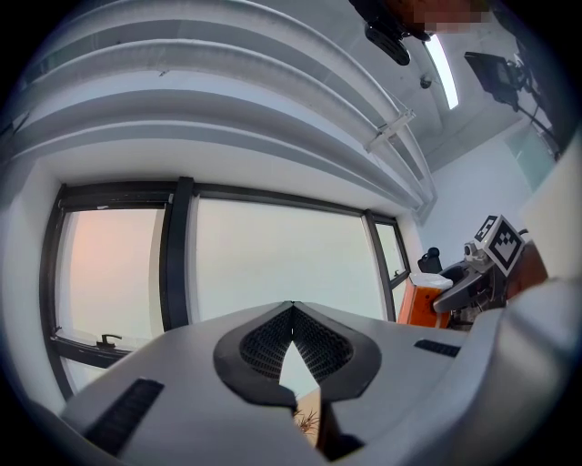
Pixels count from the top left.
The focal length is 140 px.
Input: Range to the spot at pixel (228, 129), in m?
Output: Approx. 0.54 m.
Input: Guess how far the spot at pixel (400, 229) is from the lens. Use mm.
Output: Approx. 1830 mm.
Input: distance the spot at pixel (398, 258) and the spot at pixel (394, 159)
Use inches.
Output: Approx. 55 in.
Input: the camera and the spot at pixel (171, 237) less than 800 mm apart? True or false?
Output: True.
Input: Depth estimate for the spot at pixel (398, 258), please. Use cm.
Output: Approx. 167 cm.
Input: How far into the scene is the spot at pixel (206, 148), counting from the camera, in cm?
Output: Approx. 47 cm.
